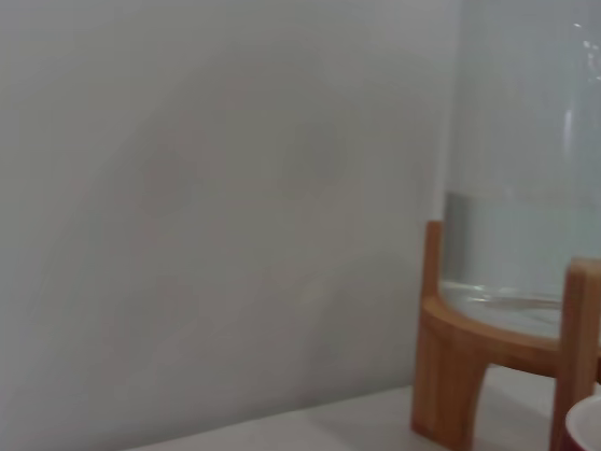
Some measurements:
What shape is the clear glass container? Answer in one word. Cylindrical
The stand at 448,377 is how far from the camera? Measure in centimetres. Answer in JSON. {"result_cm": 40.5}
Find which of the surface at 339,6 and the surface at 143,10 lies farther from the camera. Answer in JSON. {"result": "surface at 339,6"}
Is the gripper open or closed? The gripper can't be seen in this photo, so there is no way to tell.
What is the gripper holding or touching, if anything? Can't tell; no gripper is visible
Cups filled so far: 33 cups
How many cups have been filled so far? 33 cups
